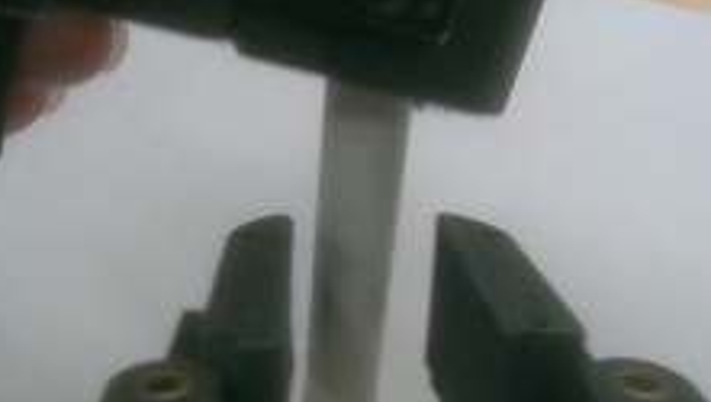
From the look of it, the pen near (352, 323) is 0.126m from the camera.
From the look of it, the spot at (477, 136) is 0.288m from the camera.
From the look of it, the spot at (616, 152) is 0.284m from the camera.
From the look of it, the spot at (603, 8) is 0.387m from the camera.
From the look of it, the spot at (146, 381) is 0.089m from the camera.
